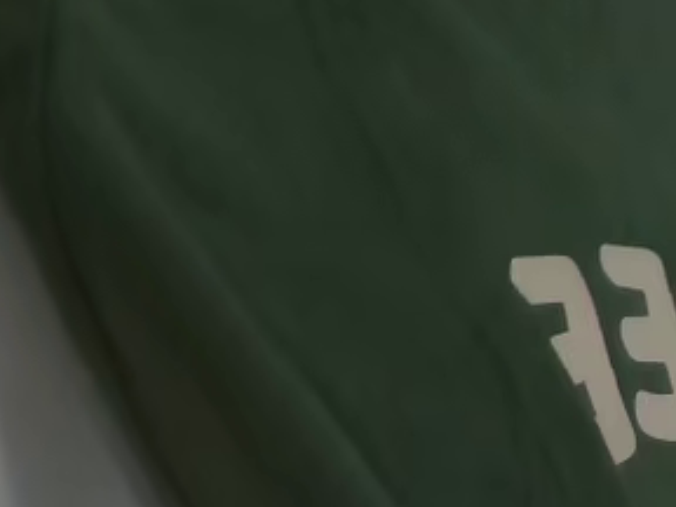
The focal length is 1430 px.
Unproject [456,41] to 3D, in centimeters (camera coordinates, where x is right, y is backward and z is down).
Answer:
(2.9, -35.2, -5.2)

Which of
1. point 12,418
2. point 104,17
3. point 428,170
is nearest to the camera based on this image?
point 12,418

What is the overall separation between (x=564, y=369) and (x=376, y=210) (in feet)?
0.21

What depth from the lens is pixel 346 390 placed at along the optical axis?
0.28 m

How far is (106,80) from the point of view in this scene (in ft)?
0.84

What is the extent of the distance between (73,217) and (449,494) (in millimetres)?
101

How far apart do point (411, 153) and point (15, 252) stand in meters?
0.11

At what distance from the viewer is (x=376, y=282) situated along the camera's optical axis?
29.5 centimetres

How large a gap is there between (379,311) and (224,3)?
0.07 meters

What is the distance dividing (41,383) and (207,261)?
1.61 inches

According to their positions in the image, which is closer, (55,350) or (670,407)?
(55,350)

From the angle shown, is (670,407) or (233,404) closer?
(233,404)

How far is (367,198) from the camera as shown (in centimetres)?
30.5

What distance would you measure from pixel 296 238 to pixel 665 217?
155 millimetres

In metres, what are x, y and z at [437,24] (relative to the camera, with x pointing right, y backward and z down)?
(0.024, -0.349, -0.055)

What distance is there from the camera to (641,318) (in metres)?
0.37

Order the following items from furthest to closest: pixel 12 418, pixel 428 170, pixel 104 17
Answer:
pixel 428 170, pixel 104 17, pixel 12 418

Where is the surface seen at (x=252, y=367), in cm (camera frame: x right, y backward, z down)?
(-1.5, -24.8, 2.0)

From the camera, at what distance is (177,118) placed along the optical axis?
0.27 m

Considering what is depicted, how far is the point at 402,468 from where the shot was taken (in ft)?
0.92

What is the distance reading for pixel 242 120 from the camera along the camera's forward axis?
284 millimetres

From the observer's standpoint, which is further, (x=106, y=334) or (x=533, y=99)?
(x=533, y=99)

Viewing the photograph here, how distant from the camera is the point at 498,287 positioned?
32.8 cm
